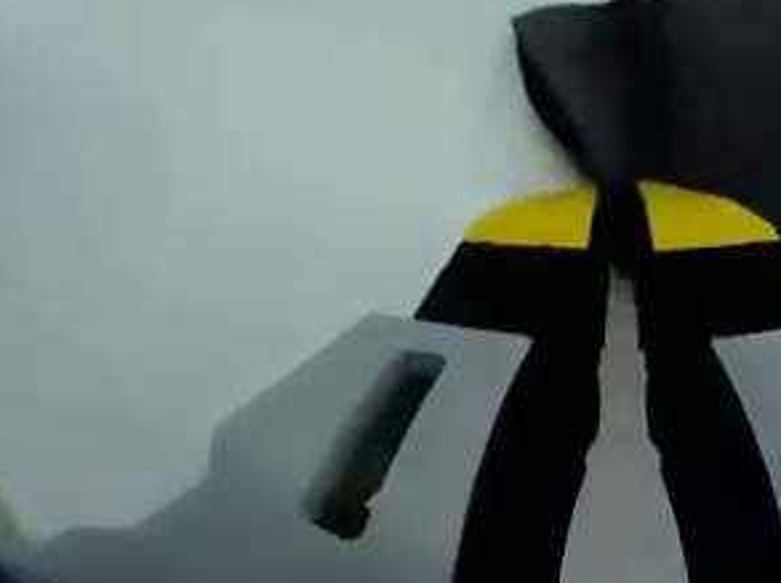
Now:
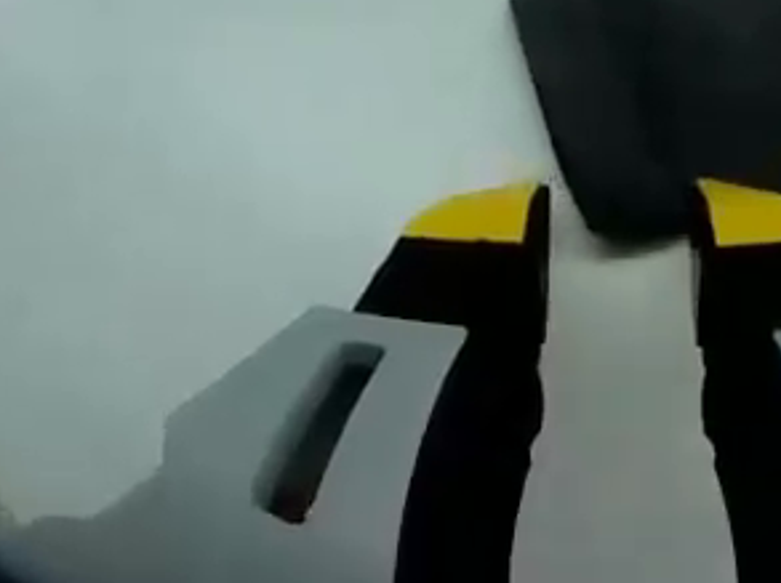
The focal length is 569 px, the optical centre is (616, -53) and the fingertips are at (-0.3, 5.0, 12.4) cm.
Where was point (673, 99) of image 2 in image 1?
[683, 139]
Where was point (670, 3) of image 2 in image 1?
[683, 31]
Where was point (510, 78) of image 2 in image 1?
[517, 101]
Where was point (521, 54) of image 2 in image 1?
[527, 77]
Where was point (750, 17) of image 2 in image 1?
[770, 48]
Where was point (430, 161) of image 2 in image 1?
[440, 180]
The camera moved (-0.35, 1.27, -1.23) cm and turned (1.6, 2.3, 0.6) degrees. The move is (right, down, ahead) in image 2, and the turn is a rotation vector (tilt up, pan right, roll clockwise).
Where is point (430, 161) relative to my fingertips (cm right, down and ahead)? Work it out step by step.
Match in image 1: (440, 180)
Lens distortion: too large to triangulate
Depth by eye: about 13.9 cm
Right of the camera: about -5.0 cm
Down from the camera: about 5.7 cm
From the fingertips = (right, down, depth) - fingertips = (-5.0, 5.7, 13.9) - (-0.3, 5.0, 12.4) = (-4.7, 0.7, 1.5) cm
Between the fingers? maybe
